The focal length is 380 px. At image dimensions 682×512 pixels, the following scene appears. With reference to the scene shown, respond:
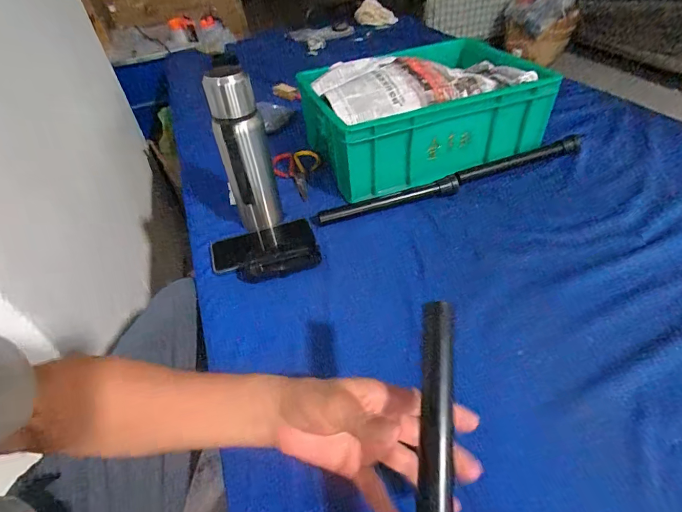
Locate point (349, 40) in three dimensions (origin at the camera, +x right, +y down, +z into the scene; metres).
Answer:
(0.031, -0.783, 1.403)

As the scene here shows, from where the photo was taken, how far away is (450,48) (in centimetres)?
83.1

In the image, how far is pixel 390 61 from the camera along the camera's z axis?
724mm

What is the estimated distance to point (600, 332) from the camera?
0.448m

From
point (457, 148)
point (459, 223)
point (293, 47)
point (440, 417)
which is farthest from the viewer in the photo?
point (293, 47)

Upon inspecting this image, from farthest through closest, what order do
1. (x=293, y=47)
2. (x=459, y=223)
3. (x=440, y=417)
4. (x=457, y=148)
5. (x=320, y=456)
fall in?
(x=293, y=47)
(x=457, y=148)
(x=459, y=223)
(x=320, y=456)
(x=440, y=417)

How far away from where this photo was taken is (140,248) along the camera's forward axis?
1127 mm

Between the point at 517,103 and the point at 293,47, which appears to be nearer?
the point at 517,103

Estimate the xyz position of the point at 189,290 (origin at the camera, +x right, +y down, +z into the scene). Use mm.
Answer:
(-227, 52, 564)

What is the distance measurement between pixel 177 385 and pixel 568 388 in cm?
39.0

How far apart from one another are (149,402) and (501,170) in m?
0.641

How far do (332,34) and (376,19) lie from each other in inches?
9.12

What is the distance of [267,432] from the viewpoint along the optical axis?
1.056ft

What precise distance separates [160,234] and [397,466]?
1.160m

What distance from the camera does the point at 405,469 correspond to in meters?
0.317

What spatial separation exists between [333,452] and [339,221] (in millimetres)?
384

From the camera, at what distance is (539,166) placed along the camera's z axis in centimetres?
68.4

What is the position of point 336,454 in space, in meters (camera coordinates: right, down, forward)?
(-0.004, 0.167, 0.315)

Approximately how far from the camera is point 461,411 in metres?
0.314

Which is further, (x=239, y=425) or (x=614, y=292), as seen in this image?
(x=614, y=292)

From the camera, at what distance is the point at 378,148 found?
0.618m

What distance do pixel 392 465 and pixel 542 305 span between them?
29.0cm
